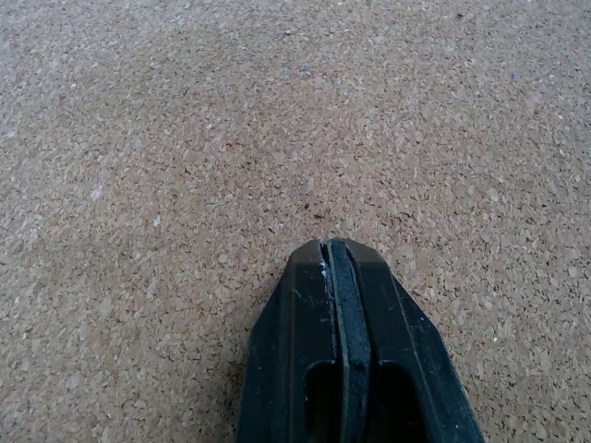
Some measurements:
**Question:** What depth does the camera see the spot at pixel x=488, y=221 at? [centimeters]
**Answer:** 10.9 centimeters.

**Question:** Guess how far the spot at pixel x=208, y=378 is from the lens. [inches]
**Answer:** 3.6 inches.

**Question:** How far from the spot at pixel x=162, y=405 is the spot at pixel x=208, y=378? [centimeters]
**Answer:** 1.3 centimeters.

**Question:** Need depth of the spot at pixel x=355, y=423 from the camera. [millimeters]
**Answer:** 61 millimeters.

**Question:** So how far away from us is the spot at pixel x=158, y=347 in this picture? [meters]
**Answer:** 0.095 meters.

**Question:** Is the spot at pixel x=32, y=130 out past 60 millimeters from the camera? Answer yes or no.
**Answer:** Yes.

